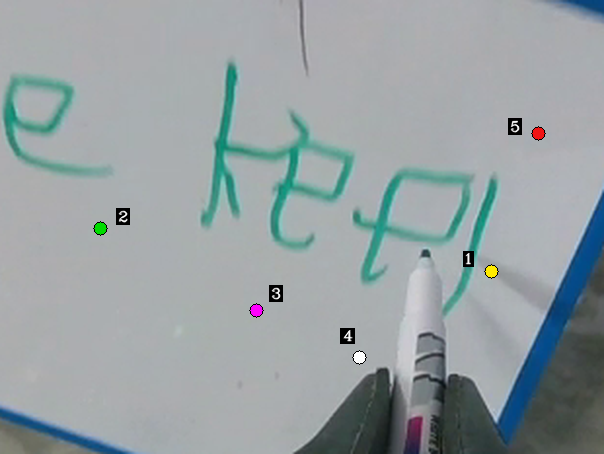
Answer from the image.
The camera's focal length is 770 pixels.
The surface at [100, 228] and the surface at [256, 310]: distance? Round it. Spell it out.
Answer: Five centimetres
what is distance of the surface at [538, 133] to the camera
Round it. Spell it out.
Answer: Eighteen centimetres
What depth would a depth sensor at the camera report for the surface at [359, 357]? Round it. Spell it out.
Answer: Twenty-three centimetres
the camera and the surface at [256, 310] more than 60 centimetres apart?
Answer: No
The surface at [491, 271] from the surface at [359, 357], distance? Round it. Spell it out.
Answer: Five centimetres
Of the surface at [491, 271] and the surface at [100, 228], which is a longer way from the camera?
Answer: The surface at [100, 228]
